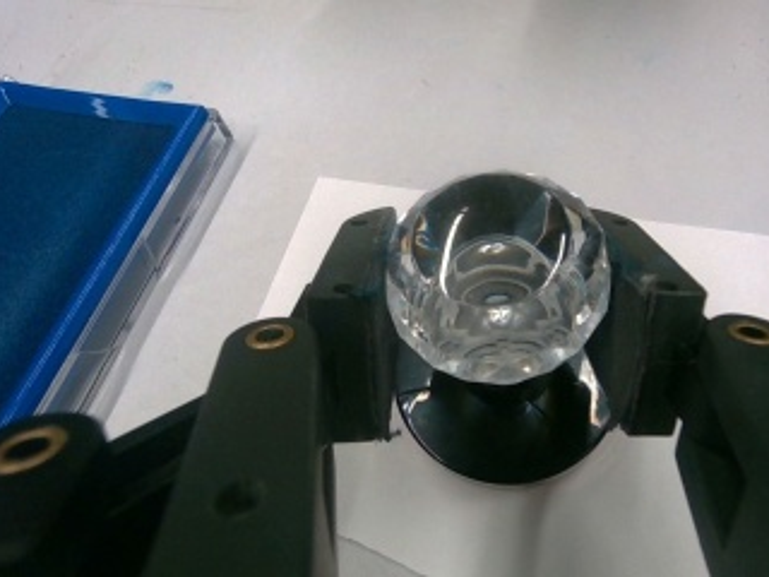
I'm curious how wide the crystal knob is. Tell me briefly.
=> 1.5 in or so.
So how far away from us is the white paper sheet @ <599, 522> in this picture? Tell me briefly.
=> Around 4.6 in.
What's the distance between the white paper sheet @ <599, 522> and the crystal knob @ <498, 272>? Tell me briefly.
=> ~2.7 in
